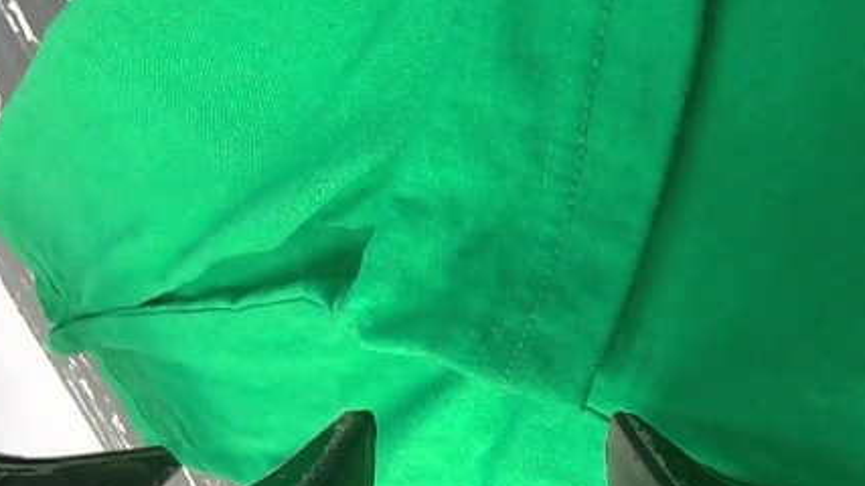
Along the tool axis, the green cloth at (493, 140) sits beyond the tool tip by 3.8 cm.
In the left-right direction, the green cloth is displaced from the claw by 0.1 cm to the right.
